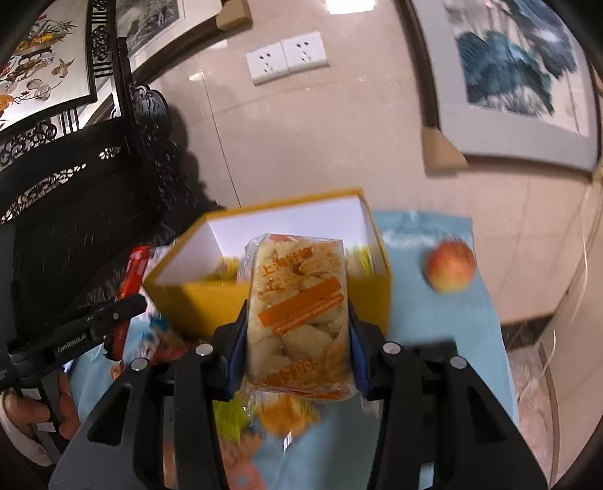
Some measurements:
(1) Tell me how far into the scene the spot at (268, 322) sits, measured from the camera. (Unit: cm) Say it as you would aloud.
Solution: Nine centimetres.
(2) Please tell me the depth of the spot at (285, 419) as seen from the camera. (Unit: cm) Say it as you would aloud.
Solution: Nineteen centimetres.
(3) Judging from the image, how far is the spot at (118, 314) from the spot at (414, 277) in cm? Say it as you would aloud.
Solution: Thirty-nine centimetres.
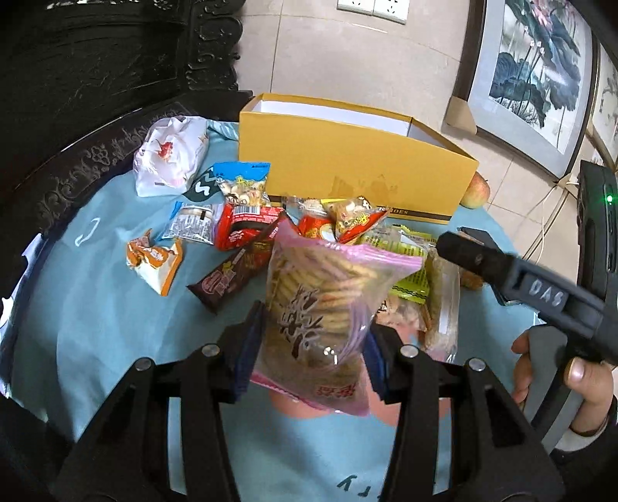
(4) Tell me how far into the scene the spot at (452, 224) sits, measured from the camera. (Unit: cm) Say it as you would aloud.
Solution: Thirty-five centimetres.
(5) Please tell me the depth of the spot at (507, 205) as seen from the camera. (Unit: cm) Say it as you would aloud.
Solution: Sixty-seven centimetres.
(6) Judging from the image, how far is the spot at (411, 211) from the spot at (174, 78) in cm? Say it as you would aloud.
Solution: Fifty-six centimetres.
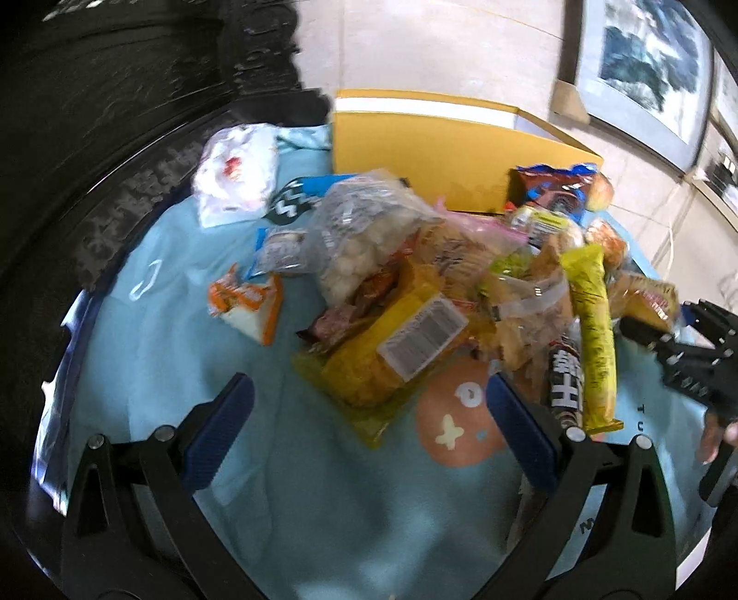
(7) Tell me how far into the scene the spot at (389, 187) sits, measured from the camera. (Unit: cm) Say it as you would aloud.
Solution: Eighteen centimetres.
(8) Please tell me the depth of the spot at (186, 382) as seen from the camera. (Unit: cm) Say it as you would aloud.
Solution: Sixteen centimetres.
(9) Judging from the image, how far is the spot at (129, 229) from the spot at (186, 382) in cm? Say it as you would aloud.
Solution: Seventeen centimetres.
